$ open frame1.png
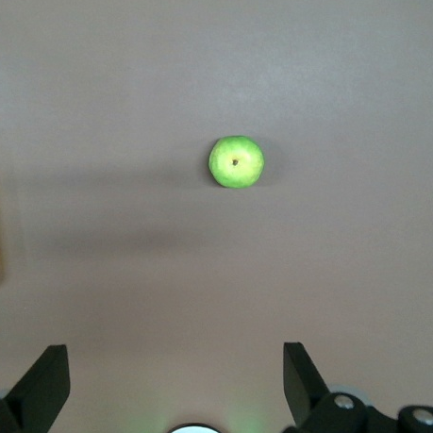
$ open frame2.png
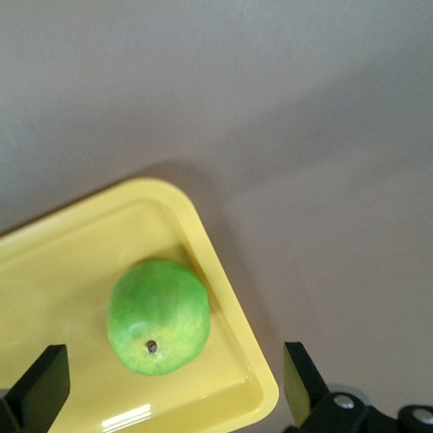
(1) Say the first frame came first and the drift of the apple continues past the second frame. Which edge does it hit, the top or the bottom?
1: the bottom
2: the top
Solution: 1
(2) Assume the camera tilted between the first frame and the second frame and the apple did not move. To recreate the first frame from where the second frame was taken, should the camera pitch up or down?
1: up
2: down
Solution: 2
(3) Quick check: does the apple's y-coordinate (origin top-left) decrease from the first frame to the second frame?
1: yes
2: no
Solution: 2
